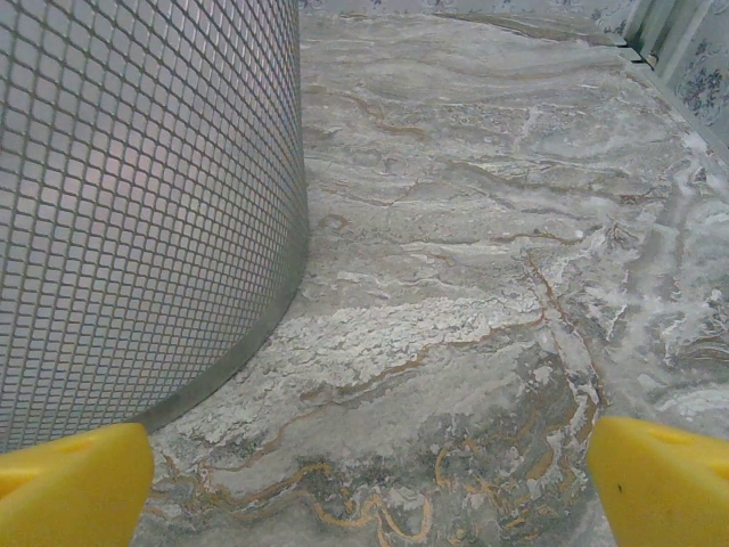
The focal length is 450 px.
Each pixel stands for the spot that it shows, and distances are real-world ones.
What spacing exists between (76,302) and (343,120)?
0.22m

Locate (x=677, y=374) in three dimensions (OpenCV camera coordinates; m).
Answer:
(0.124, 0.040, 0.175)

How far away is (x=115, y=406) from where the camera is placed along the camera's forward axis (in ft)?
0.45

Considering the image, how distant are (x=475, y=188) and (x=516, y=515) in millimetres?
162

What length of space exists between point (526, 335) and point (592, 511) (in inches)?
2.63

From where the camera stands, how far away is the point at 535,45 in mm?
360

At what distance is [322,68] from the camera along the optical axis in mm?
329

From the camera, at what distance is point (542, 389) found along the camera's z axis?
6.71 inches

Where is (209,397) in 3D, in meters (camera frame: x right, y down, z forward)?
(-0.059, 0.046, 0.167)

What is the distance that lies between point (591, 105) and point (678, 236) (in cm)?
12.4

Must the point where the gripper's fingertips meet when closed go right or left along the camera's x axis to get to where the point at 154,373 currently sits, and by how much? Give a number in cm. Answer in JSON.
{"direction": "left", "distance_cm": 6.6}

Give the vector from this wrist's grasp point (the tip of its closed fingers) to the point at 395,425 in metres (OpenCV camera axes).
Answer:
(0.010, 0.019, 0.067)

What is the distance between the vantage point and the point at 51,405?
0.398ft

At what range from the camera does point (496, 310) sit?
0.635 feet

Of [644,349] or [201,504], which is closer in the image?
[201,504]

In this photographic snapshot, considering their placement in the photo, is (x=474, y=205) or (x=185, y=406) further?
(x=474, y=205)

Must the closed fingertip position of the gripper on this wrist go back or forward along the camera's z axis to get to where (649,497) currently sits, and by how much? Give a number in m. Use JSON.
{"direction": "back", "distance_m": 0.018}

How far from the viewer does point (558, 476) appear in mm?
150

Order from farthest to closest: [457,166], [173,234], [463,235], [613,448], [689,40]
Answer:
[689,40] → [457,166] → [463,235] → [173,234] → [613,448]

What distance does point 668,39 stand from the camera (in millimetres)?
391

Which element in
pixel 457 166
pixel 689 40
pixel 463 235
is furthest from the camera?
pixel 689 40

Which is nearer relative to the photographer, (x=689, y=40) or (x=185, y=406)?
(x=185, y=406)

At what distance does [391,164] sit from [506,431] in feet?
0.52

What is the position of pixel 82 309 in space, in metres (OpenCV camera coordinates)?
(-0.068, 0.008, 0.105)

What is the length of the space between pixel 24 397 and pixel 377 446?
106 mm

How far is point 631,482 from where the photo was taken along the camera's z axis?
80mm

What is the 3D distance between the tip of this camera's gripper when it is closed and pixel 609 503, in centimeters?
4.9
